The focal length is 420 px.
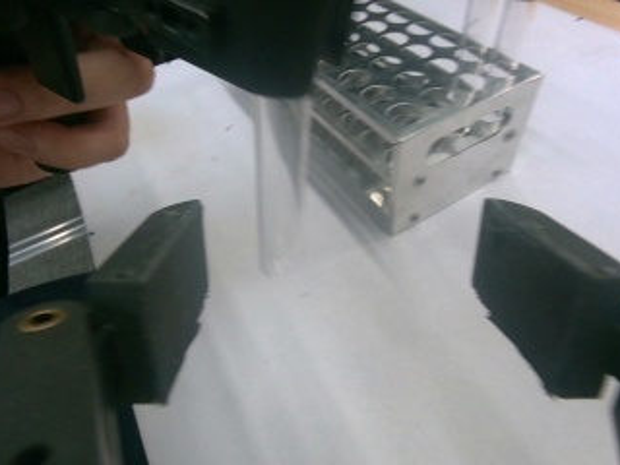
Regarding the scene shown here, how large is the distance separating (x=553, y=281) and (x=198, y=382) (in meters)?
0.19

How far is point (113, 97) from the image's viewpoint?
147 millimetres

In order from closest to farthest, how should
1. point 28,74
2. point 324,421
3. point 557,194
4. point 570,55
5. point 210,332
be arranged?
point 28,74 < point 324,421 < point 210,332 < point 557,194 < point 570,55

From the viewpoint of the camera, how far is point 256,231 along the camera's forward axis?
0.28m

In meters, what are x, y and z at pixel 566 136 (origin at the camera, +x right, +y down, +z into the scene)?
(0.189, -0.070, 0.307)

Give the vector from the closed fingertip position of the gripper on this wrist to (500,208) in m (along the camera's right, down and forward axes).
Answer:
(0.032, -0.012, -0.021)

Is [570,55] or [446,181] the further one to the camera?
[570,55]

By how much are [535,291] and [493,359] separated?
14.6 centimetres

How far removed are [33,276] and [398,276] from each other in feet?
3.99

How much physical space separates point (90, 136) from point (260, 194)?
5.05 inches

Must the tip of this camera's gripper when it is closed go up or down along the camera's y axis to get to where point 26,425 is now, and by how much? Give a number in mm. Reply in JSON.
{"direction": "down", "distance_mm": 16}

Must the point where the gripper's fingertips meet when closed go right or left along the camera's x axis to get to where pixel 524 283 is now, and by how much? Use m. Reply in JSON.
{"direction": "right", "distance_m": 0.033}

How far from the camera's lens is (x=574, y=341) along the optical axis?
0.237ft

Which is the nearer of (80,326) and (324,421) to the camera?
(80,326)

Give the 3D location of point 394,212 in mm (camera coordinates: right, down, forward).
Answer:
(50, -12, 249)

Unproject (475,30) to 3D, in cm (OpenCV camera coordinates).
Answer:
(9.6, -11.8, 24.3)

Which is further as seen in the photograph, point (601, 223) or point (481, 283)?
point (601, 223)

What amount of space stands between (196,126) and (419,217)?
20.9 cm

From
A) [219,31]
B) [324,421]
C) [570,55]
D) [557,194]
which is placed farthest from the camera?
[570,55]

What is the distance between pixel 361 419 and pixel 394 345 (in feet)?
0.13

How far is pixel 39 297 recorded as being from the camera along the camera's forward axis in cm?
31.6

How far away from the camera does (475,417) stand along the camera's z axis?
19.1cm

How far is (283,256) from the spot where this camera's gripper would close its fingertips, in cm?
15.0

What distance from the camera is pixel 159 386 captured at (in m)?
0.07

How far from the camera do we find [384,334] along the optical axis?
0.22m

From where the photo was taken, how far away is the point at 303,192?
0.29 meters

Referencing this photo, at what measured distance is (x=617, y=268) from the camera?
0.07 meters
